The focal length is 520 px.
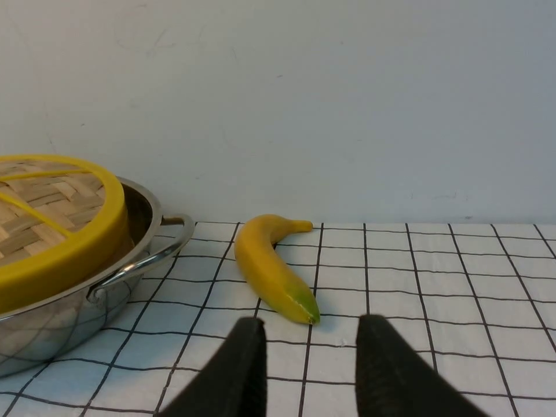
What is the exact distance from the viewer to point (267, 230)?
525 mm

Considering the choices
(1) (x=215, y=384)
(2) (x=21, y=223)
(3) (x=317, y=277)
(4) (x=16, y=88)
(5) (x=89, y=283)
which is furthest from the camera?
(4) (x=16, y=88)

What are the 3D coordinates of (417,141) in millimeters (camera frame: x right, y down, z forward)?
(149, -72, 557)

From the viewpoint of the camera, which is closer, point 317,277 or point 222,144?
point 317,277

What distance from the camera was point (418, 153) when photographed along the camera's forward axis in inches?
22.15

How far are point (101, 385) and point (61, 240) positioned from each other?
0.359 ft

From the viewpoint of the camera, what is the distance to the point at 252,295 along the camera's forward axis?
1.546 feet

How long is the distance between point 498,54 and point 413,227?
0.196 m

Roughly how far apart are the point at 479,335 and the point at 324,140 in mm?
257

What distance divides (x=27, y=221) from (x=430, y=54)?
0.392 metres

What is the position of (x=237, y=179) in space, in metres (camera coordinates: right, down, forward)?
(-0.045, -0.033, 0.594)

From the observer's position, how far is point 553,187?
1.855 ft

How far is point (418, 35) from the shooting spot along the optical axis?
510mm

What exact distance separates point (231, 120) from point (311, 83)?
3.70 inches

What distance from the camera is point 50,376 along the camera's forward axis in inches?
15.14

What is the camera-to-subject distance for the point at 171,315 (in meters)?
0.448

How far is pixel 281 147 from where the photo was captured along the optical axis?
1.884 feet

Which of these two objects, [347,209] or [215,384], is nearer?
[215,384]

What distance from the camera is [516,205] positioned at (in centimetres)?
57.8

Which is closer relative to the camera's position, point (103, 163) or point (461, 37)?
point (461, 37)

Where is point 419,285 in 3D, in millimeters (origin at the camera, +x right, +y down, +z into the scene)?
(130, 71, 478)

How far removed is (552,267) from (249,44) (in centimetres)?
36.8

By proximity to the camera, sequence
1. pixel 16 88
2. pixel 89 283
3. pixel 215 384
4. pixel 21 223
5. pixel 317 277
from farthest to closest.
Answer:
pixel 16 88
pixel 317 277
pixel 21 223
pixel 89 283
pixel 215 384
